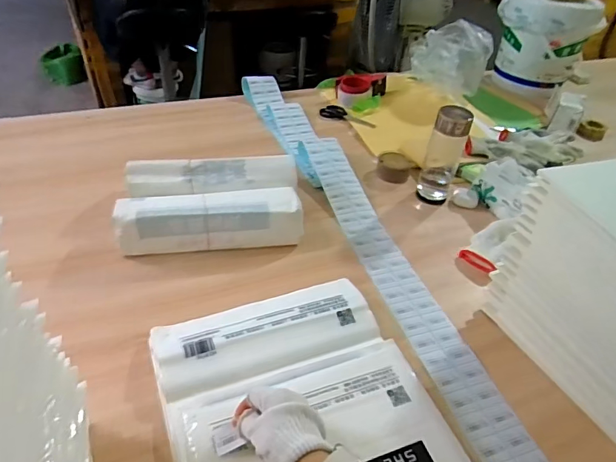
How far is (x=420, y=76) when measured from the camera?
1239mm

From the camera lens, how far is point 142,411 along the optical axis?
0.545 meters

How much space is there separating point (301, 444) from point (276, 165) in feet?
1.703

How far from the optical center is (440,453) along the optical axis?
1.658ft

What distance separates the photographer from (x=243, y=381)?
56.8 centimetres

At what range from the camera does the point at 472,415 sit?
1.885 feet

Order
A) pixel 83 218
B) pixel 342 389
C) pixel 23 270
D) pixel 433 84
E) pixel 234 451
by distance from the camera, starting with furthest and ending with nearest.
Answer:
pixel 433 84 > pixel 83 218 > pixel 23 270 > pixel 342 389 > pixel 234 451

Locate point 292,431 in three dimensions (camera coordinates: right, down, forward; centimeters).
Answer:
(-1.5, 19.5, 43.5)

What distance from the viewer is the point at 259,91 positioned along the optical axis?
1174 millimetres

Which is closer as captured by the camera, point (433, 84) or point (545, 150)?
point (545, 150)

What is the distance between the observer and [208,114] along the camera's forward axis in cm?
108.5

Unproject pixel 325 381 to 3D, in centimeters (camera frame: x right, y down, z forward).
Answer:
(2.3, 19.1, 57.1)

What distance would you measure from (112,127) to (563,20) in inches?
45.71

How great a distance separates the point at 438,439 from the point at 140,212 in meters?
0.524

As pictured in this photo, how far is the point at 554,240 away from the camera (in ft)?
1.877

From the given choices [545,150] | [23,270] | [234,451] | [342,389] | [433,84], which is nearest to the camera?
[234,451]

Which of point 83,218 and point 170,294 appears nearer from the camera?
point 170,294

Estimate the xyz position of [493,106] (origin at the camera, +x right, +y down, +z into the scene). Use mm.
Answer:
(535, -360, 1292)

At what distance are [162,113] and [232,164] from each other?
1.270 feet

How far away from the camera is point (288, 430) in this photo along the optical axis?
17.18 inches

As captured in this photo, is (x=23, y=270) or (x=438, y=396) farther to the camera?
(x=23, y=270)

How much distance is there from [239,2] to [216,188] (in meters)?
1.936

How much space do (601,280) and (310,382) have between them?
0.367 m
